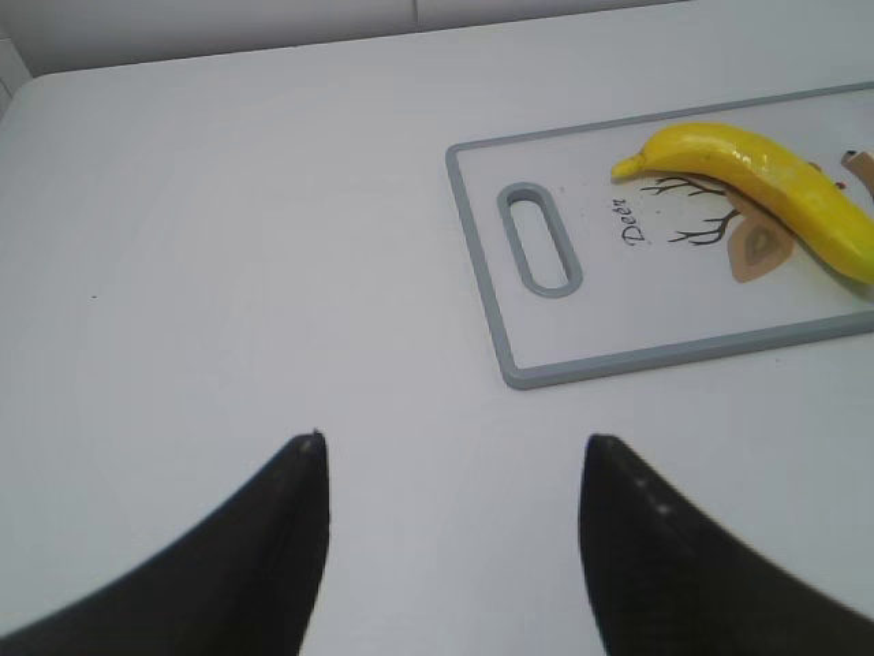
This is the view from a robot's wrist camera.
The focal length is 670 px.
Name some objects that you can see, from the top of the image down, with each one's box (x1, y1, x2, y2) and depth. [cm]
- white cutting board: [447, 85, 874, 388], 41.7 cm
- yellow banana: [612, 123, 874, 284], 42.4 cm

